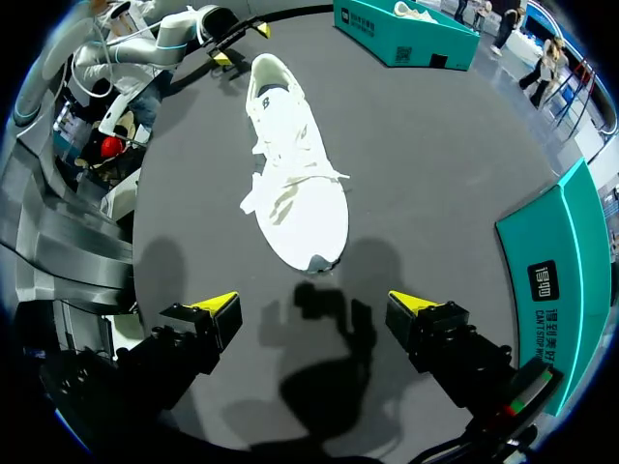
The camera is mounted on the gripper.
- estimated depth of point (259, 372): 20.2 cm.
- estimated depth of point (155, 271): 25.9 cm.
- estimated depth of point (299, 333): 21.6 cm.
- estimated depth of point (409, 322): 8.4 cm.
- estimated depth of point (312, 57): 38.6 cm.
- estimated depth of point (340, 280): 23.1 cm.
